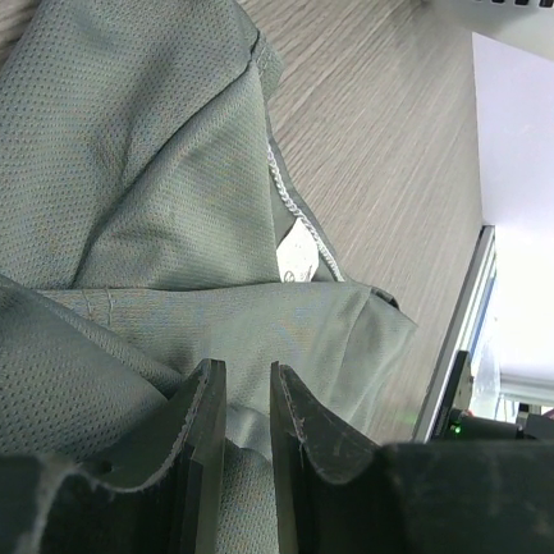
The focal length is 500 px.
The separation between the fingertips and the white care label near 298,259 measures 79 millimetres.
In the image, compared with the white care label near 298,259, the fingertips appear lower.
